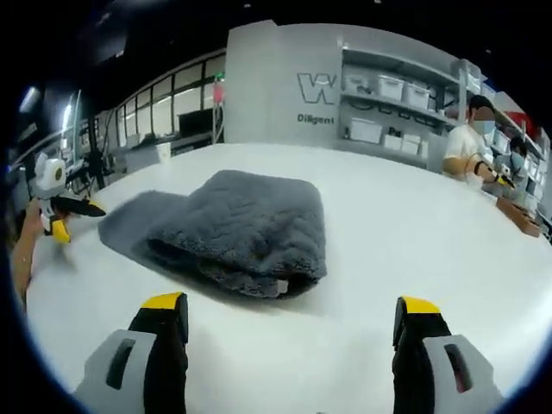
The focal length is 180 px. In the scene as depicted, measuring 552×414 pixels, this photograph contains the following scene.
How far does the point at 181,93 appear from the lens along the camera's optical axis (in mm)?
2947

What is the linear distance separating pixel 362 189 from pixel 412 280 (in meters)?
0.279

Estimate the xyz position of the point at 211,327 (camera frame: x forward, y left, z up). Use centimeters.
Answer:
(12.2, 6.2, -9.3)

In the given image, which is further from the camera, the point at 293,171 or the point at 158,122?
the point at 158,122

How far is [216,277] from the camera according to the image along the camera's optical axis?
0.148 meters

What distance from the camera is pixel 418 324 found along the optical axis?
0.199 ft

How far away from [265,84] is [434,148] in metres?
2.278

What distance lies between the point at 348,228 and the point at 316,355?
0.622 ft

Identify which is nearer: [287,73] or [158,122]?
[287,73]

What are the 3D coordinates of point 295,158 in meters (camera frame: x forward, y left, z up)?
(0.653, -0.033, 0.212)

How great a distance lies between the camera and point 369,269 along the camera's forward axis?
0.608 feet

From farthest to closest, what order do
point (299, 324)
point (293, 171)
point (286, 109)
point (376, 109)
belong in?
point (286, 109), point (376, 109), point (293, 171), point (299, 324)

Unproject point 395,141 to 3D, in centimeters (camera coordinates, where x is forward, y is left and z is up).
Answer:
(180.1, -131.9, 89.3)

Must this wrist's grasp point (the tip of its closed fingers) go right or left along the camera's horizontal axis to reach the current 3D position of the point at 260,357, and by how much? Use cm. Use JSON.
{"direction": "left", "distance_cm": 3.1}

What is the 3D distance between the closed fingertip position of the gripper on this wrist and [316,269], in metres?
0.020

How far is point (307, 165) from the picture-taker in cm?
56.4

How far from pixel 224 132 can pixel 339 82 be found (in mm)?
1861

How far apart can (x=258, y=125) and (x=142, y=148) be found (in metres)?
1.693

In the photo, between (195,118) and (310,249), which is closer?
(310,249)

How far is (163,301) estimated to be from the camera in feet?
0.246

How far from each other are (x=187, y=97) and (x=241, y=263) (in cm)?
444.9

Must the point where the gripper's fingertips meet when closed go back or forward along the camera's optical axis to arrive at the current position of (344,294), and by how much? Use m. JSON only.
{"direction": "forward", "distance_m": 0.030}

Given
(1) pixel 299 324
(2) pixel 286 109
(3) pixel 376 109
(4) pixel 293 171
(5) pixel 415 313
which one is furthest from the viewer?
(2) pixel 286 109

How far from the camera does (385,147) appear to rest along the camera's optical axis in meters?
1.863

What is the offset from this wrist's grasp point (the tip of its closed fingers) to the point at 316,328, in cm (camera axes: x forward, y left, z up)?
(0.0, -1.3, -3.7)

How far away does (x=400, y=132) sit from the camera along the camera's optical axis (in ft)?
6.539

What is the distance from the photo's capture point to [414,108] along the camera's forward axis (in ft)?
4.291
